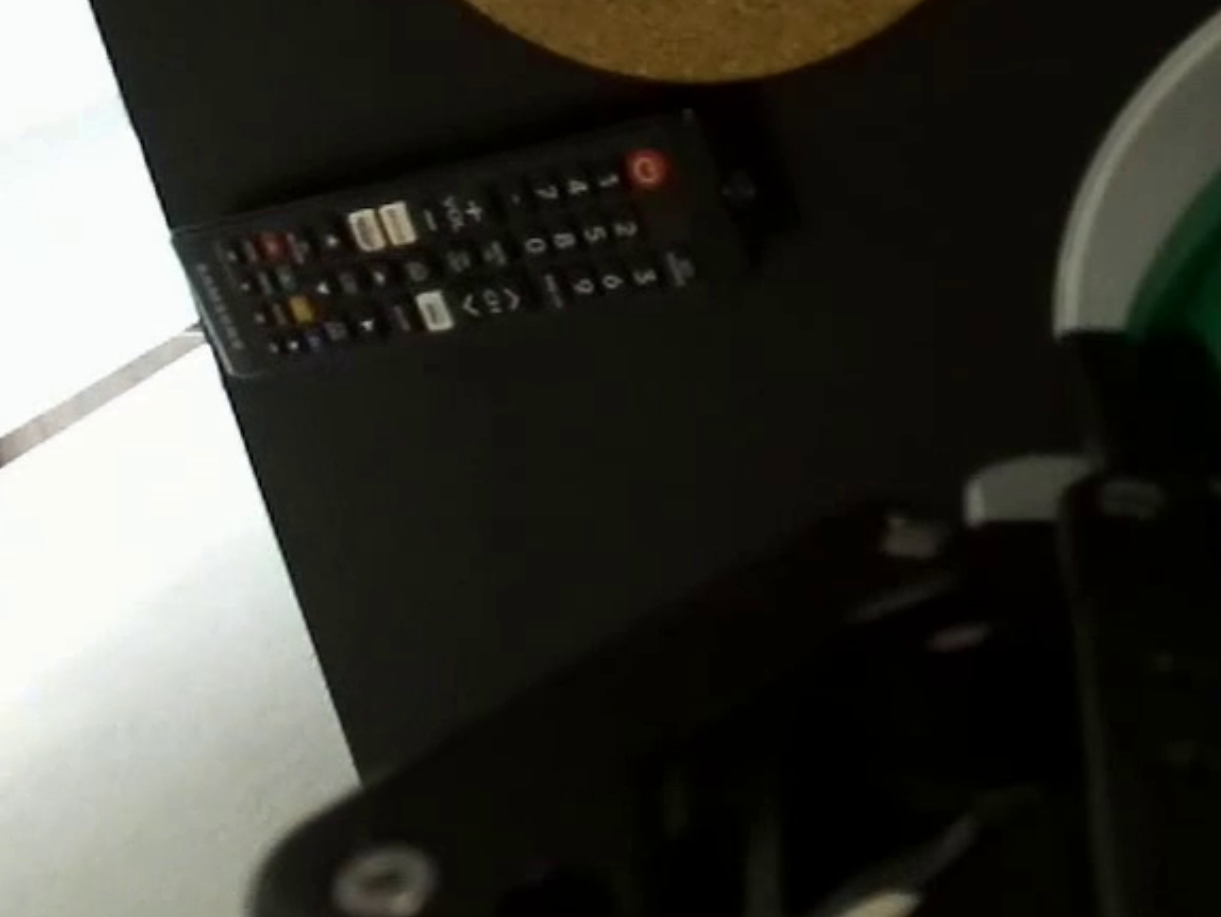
Q1. Width across the black remote seen at column 562, row 226, please. Answer in a sentence.
A1. The real width of the black remote seen at column 562, row 226 is roughly 4.1 centimetres.

